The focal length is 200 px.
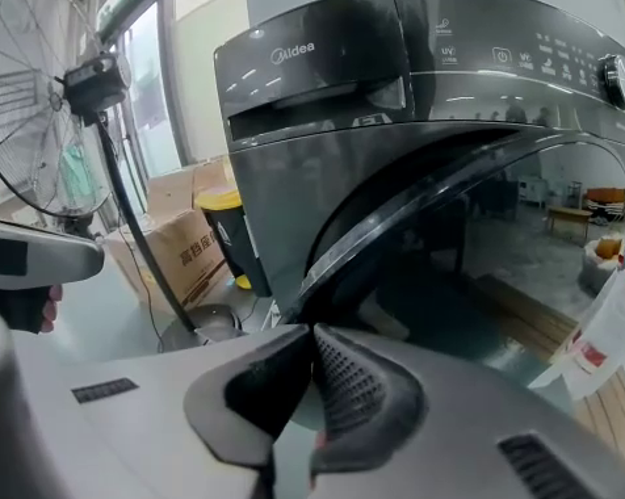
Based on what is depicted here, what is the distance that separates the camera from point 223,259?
50.81 inches

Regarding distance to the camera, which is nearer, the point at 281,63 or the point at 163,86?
the point at 281,63

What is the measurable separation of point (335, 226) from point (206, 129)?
1594 millimetres

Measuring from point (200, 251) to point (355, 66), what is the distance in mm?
1208

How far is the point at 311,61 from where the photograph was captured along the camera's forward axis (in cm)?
13.3

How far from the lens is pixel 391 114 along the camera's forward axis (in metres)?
0.140

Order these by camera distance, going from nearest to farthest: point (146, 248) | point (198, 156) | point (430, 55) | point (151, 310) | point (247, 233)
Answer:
1. point (430, 55)
2. point (146, 248)
3. point (247, 233)
4. point (151, 310)
5. point (198, 156)

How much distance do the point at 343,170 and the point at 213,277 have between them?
125.7 cm

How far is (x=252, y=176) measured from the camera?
21.9 cm

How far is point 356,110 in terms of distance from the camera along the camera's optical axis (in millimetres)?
148

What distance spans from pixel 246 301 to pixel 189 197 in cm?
66.8

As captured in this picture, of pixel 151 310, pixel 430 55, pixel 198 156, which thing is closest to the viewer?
pixel 430 55

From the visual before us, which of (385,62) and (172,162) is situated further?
(172,162)

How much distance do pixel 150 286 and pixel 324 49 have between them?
1268mm

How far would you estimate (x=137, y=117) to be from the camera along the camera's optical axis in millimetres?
1307

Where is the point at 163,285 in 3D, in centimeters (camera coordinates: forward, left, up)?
(68.1, 58.6, -15.8)

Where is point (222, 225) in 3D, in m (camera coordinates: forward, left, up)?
(0.884, 0.425, 0.108)

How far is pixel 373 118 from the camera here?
14.7cm

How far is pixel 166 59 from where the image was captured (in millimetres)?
953

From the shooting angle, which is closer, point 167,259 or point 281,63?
point 281,63

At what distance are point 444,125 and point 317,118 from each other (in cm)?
11.5

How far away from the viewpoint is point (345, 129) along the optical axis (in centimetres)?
16.0

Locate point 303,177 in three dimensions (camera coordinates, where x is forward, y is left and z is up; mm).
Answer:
(199, 9, 75)
